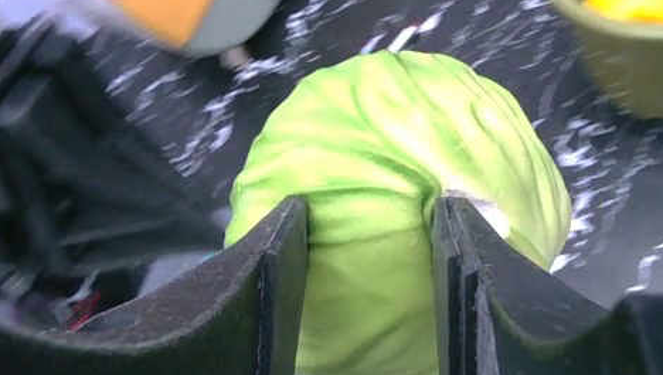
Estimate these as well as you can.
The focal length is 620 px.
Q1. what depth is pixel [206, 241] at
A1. about 301 mm

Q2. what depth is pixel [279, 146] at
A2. about 161 mm

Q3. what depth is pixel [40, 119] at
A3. about 238 mm

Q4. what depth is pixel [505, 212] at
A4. about 152 mm

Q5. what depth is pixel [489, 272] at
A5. about 92 mm

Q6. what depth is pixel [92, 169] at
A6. about 260 mm

